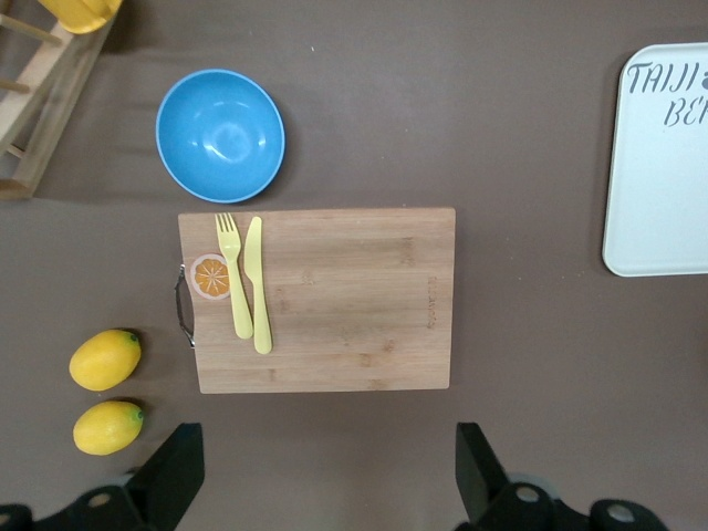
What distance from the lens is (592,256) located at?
1.746 ft

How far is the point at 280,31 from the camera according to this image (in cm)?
46.6

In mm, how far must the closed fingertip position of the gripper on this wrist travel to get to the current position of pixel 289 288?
373

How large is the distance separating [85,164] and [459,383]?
0.537 m

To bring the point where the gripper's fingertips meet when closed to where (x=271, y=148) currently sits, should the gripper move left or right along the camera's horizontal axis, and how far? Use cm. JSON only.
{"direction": "left", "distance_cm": 8.5}

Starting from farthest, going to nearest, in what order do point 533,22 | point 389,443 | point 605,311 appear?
point 389,443 → point 605,311 → point 533,22

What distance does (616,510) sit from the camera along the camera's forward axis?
0.096m

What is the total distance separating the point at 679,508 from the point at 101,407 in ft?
2.698

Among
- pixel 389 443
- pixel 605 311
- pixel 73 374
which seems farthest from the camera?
pixel 389 443

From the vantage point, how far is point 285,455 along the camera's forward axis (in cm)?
59.6

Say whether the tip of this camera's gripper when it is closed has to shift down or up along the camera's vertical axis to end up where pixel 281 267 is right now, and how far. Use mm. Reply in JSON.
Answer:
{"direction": "up", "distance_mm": 66}

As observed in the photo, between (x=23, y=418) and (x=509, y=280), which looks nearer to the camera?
(x=509, y=280)

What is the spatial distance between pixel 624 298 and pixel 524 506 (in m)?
0.541

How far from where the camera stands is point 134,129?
0.489m

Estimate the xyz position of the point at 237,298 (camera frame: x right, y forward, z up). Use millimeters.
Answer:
(-147, 522, -34)

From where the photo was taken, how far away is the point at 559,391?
0.577 metres

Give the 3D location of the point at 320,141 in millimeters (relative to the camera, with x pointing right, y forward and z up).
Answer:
(-43, 495, 149)

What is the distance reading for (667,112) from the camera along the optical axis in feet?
1.601

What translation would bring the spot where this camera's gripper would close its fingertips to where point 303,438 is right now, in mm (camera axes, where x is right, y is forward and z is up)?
(-64, 425, -170)

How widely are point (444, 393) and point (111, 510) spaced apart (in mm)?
518

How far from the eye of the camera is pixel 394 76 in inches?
18.86

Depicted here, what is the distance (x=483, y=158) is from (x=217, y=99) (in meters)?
0.308

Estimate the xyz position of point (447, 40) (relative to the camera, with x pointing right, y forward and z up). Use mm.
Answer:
(99, 470, 254)

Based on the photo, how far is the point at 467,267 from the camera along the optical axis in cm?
53.4

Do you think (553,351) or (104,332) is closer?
(104,332)

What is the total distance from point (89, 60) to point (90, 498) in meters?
0.506

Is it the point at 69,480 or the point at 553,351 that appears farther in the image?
the point at 69,480
